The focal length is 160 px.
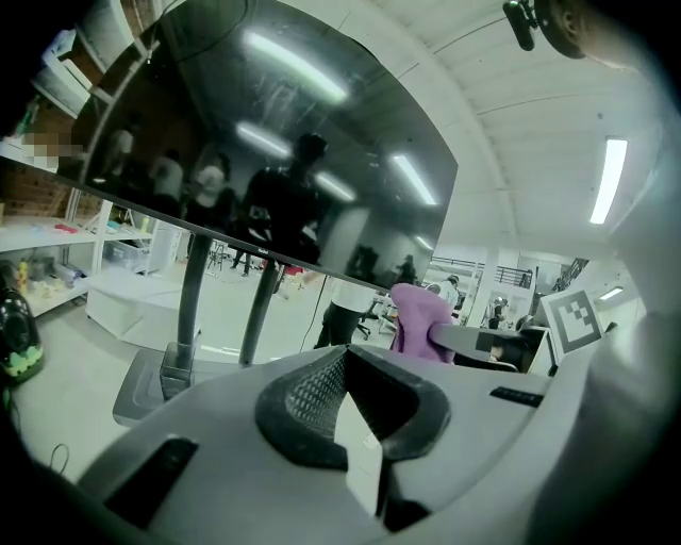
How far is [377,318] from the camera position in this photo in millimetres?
2865

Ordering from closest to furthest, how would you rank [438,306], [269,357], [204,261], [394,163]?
[438,306] → [204,261] → [394,163] → [269,357]

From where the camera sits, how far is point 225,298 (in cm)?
212.6

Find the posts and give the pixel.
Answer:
(192, 308)

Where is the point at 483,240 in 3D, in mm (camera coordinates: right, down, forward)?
(3088, -623, 2803)

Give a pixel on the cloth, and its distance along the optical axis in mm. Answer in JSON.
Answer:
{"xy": [417, 319], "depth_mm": 184}

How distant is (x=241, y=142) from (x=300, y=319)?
8.724 ft

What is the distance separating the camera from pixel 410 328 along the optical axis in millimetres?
183

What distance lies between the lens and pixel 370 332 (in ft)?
10.201

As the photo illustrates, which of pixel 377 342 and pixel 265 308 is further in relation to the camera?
pixel 377 342

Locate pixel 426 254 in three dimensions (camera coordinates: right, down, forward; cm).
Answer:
(35.1, -5.7, 62.4)

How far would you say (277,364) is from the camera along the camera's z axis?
77 mm

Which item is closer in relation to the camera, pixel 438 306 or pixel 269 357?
pixel 438 306

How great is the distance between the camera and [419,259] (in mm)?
606

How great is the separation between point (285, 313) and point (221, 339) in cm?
135.2

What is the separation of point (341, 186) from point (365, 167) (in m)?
0.097

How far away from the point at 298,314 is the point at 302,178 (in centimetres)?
275.8

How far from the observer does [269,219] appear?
1.030 feet

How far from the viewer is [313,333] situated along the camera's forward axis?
225.5cm
